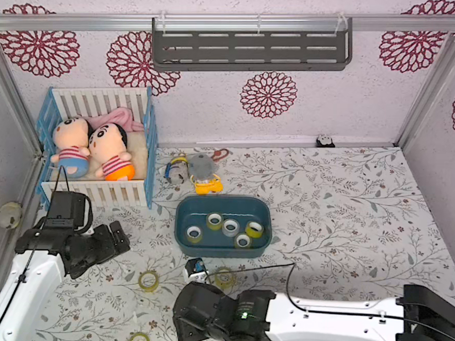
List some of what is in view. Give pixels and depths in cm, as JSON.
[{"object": "clear transparent tape roll", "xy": [231, 227], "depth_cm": 103.5}, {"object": "orange plush doll", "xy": [108, 142], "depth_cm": 104.7}, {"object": "pink blanket", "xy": [124, 116], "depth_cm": 112.4}, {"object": "grey plush toy blue straps", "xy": [177, 170], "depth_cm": 111.7}, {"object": "teal plastic storage box", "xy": [205, 226], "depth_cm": 104.3}]
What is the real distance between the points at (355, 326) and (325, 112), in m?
0.846
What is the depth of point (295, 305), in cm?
53.6
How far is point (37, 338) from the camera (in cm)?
85.7
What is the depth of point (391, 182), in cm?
115.8
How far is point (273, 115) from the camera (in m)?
1.223
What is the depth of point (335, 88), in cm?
113.6
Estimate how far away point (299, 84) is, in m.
1.127
